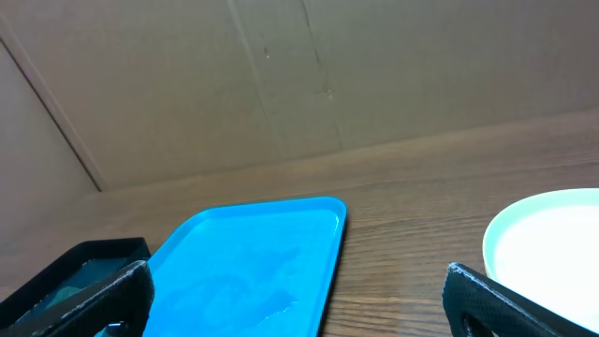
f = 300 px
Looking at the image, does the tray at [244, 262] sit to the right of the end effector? No.
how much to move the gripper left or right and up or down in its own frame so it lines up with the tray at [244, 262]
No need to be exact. The gripper should go 7 cm left and 21 cm down.
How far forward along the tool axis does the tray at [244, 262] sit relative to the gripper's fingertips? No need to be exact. 25 cm or so.
